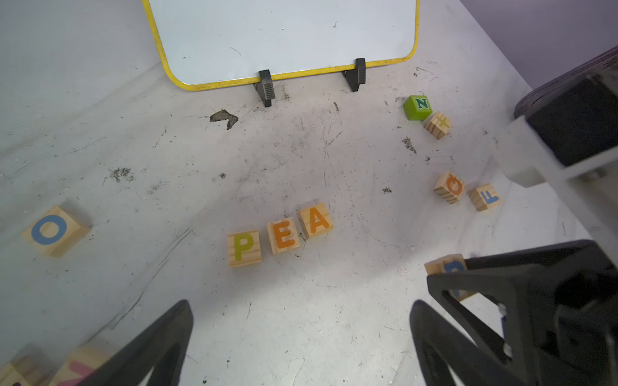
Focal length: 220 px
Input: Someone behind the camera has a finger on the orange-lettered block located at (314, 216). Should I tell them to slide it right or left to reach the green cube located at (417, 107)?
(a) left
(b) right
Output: b
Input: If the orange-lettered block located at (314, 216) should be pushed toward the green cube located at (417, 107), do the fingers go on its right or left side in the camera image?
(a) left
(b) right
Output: a
